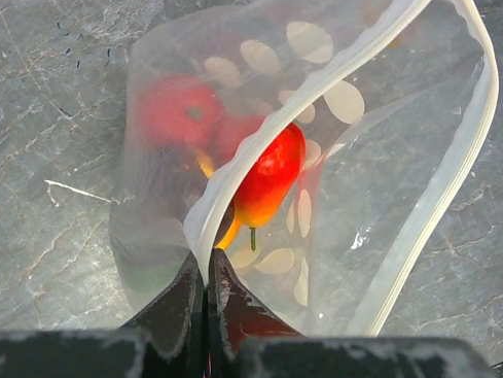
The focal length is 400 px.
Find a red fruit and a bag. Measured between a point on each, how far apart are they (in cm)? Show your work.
Red fruit: pixel (180, 109), depth ≈ 34.7 cm
Bag: pixel (372, 133), depth ≈ 38.1 cm
Offset across the image ≈ 18.1 cm
Depth offset = 38.1 − 34.7 = 3.4 cm
Total distance = √(offset across the image² + depth offset²) = √(18.1² + 3.4²) = 18.4 cm
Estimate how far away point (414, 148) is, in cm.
38.7
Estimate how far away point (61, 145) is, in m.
0.345
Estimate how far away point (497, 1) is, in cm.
38.3
